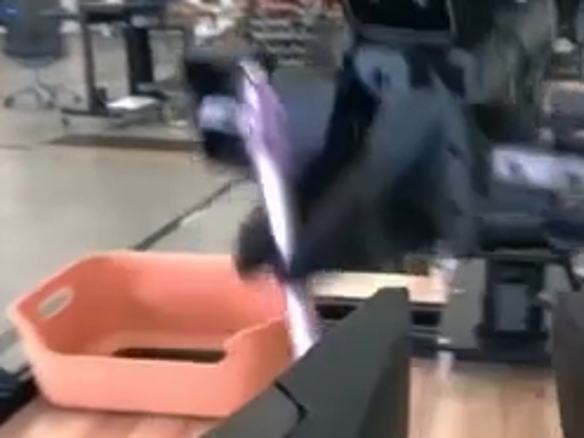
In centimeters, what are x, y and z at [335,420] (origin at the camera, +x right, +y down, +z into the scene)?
(0.4, 1.8, 6.8)

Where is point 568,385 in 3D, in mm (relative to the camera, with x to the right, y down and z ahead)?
(34, 21, 90)

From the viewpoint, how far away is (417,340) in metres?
0.66

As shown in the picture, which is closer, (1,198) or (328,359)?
(328,359)

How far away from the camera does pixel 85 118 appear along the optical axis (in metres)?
5.58

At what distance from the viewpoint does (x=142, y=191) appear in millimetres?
4313

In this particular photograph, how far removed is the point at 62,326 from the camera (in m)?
0.66

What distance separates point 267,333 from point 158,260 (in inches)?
6.69

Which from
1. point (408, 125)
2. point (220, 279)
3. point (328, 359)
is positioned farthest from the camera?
point (220, 279)

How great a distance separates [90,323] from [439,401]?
302 millimetres

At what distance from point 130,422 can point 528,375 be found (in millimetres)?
310

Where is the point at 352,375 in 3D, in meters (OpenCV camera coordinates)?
(0.006, 0.016, 0.076)

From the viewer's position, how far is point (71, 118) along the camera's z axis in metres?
5.60

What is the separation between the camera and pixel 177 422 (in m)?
0.58

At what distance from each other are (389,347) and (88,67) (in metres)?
5.55

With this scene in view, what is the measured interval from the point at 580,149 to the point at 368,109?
3.26 inches

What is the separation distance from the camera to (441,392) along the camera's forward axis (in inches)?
23.49

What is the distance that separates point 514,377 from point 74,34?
5310 mm

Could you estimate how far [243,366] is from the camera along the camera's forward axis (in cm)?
55.3

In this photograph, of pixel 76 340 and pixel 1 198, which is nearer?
pixel 76 340

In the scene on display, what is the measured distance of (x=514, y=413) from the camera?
0.56m

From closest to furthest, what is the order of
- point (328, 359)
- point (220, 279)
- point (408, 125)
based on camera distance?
point (328, 359) < point (408, 125) < point (220, 279)

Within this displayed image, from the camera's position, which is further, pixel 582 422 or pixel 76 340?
pixel 76 340
